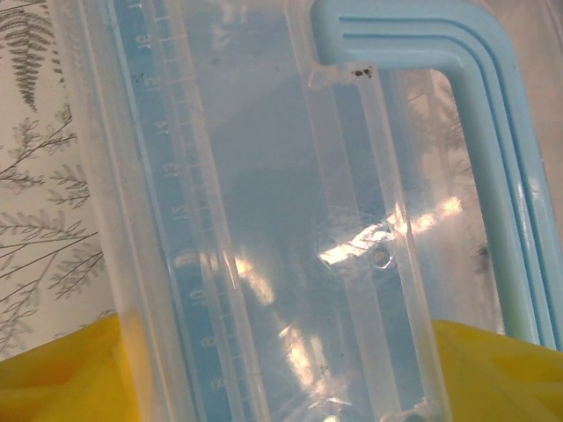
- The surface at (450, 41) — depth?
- 4.4 in
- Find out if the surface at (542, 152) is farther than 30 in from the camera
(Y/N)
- N
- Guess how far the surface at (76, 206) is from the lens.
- 7.3 in
